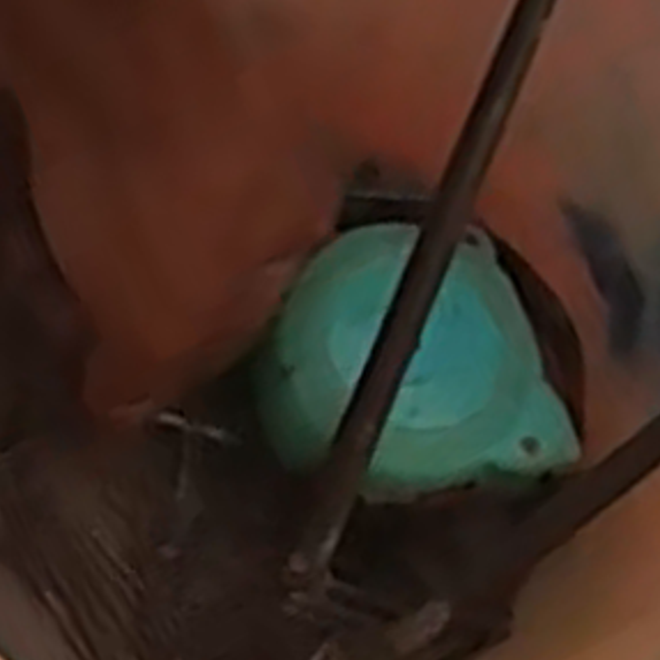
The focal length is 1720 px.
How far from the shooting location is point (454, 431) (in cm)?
45.4

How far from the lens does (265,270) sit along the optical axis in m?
0.404

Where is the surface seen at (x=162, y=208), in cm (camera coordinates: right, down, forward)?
(-3.4, -2.5, 35.1)

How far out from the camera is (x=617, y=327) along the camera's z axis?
0.485m

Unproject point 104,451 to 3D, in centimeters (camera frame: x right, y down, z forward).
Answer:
(-6.2, 3.3, 47.3)

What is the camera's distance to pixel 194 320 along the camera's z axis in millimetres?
390

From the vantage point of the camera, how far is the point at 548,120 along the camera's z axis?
47.1 centimetres

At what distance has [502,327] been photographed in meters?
0.473

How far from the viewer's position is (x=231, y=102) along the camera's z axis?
33.6 cm

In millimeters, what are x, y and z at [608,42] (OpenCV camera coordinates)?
(68, -70, 446)

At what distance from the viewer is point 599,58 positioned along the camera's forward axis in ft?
1.477

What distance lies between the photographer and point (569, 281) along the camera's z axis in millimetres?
490
